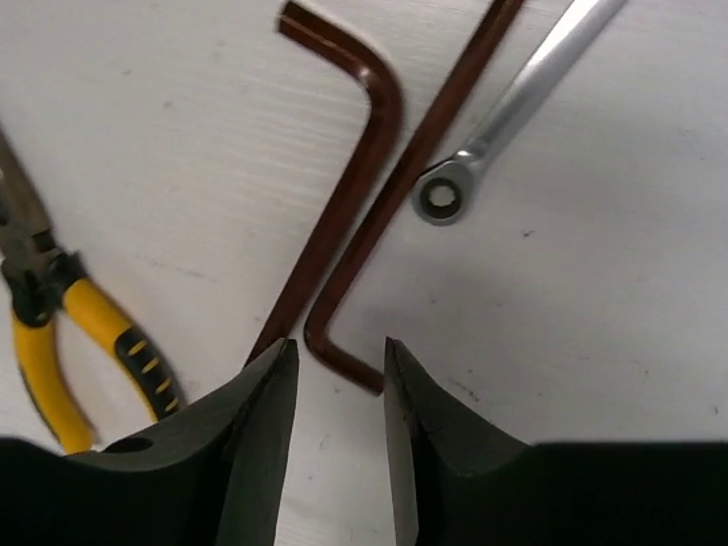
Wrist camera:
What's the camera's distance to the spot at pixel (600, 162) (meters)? 0.159 meters
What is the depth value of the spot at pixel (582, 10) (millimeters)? 143 millimeters
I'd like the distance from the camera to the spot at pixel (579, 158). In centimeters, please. 16.0 centimeters
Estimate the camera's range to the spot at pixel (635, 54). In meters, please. 0.146 meters
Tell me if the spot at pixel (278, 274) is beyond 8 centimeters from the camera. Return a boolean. True
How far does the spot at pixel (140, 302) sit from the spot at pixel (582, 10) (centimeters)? 18.7 centimeters
